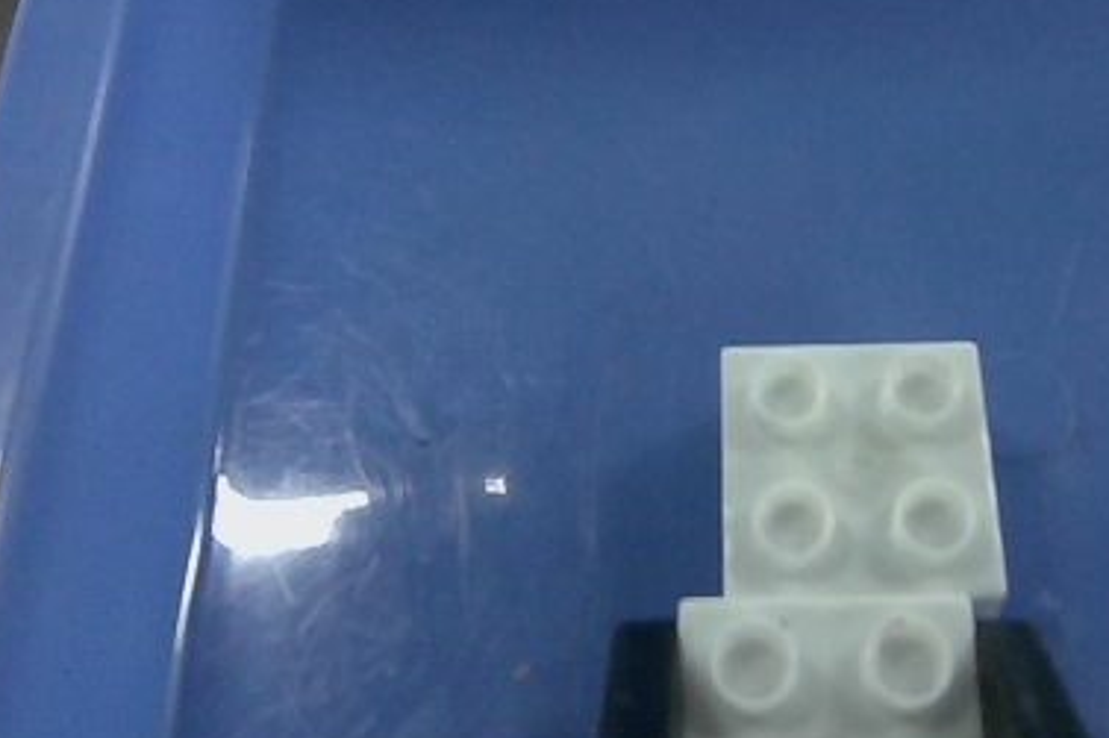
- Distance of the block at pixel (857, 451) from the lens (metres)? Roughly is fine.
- Close to 0.16 metres.
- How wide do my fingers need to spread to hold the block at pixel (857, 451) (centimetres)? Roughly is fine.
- Best guess: 3 centimetres.
